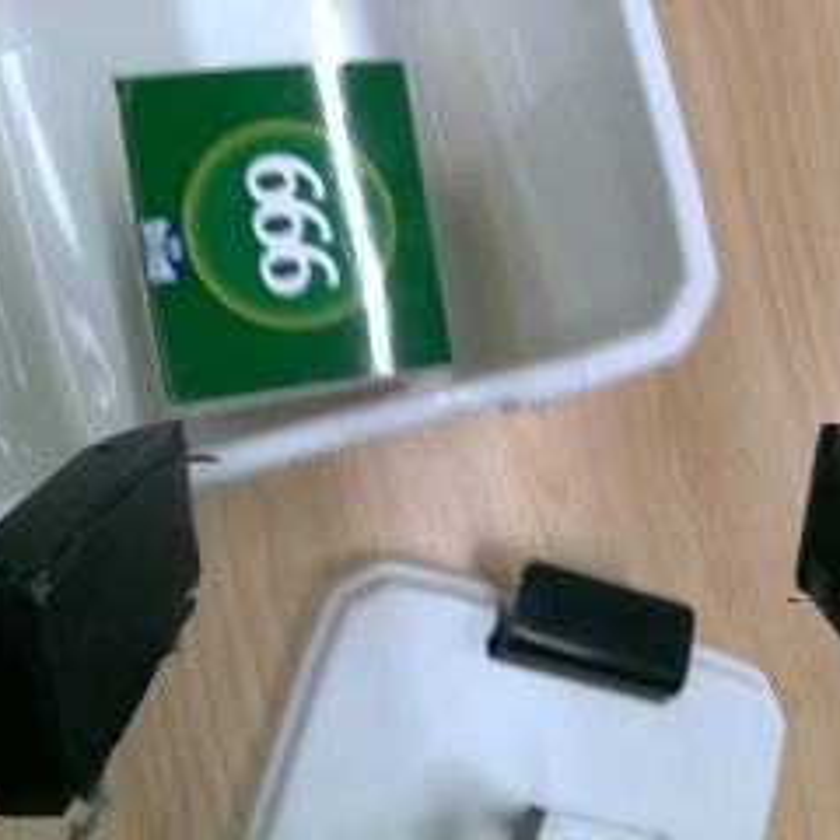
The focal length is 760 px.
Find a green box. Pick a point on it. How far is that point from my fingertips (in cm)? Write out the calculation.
Where the fingertips would meet: pixel (496, 463), depth ≈ 11.2 cm
Green box: pixel (281, 201), depth ≈ 19.9 cm
Forward = object depth − fingertip depth = 19.9 − 11.2 = 8.7 cm
Right of the fingertips ≈ -4.9 cm
Down from the fingertips ≈ -6.4 cm
Total distance = √(forward² + right² + down²) = √(8.7² + (-4.9)² + (-6.4)²) = 11.9 cm
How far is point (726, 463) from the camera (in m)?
0.305
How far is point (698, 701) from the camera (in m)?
0.268
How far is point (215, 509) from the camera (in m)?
0.266
